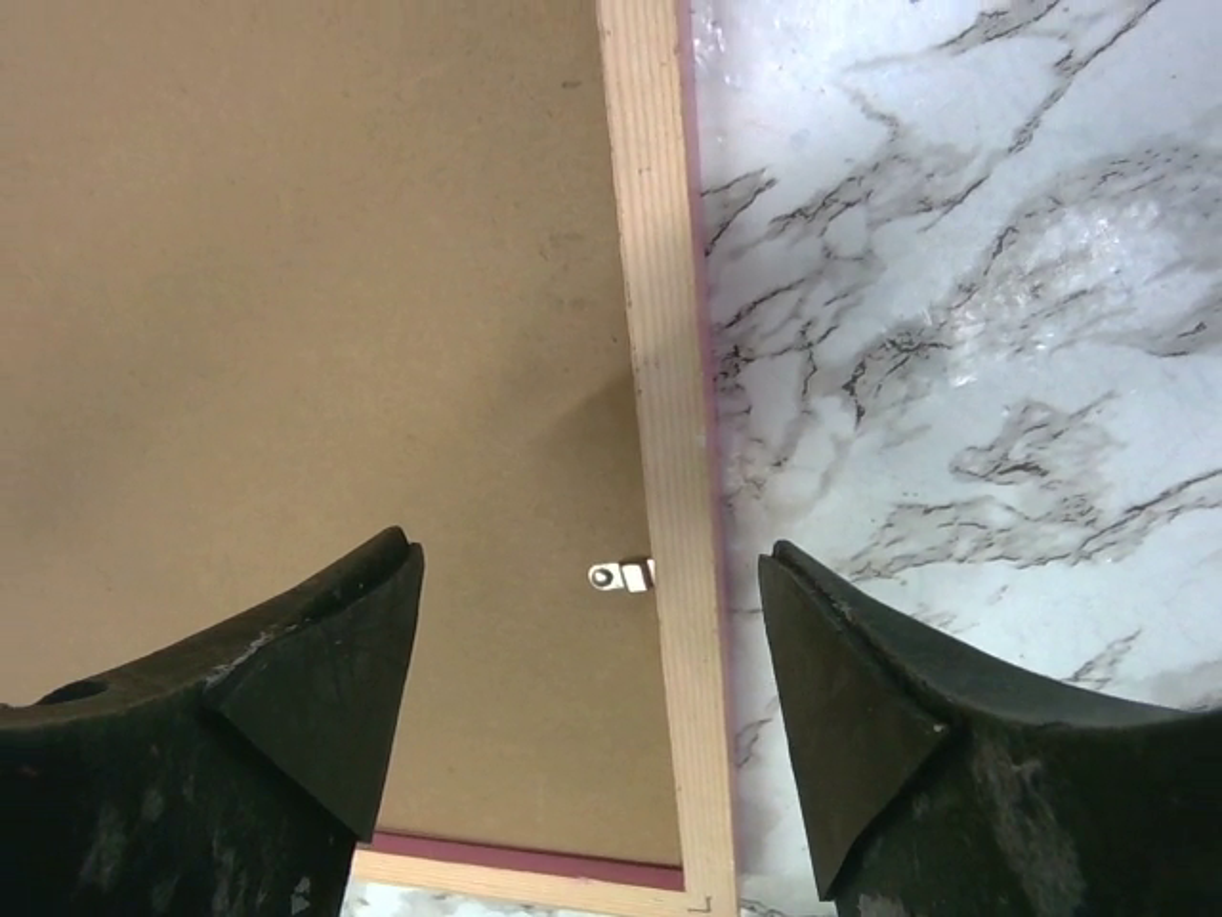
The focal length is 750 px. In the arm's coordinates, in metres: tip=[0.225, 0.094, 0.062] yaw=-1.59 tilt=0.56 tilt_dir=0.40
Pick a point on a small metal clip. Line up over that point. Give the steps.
Small metal clip: pixel (631, 574)
Spot straight below the gripper: (634, 487)
Offset right in the picture: about -0.002 m
Offset up in the picture: about -0.024 m
Picture right, in the arm's axes = (cos(yaw), sin(yaw)) = (cos(-1.59), sin(-1.59)) = (-0.019, -1.000)
Picture up, in the arm's axes = (-sin(yaw), cos(yaw)) = (1.000, -0.019)
Move = offset right * picture right + offset up * picture up = -0.002 * (-0.019, -1.000) + (-0.024) * (1.000, -0.019) = (-0.024, 0.002) m
Target = tip + move = (0.225, 0.094) + (-0.024, 0.002) = (0.201, 0.096) m
Distance to move = sqrt((-0.024)^2 + 0.002^2) = 0.024 m
Lined up before the move (within 0.02 m)? 0.024 >= 0.02, so no
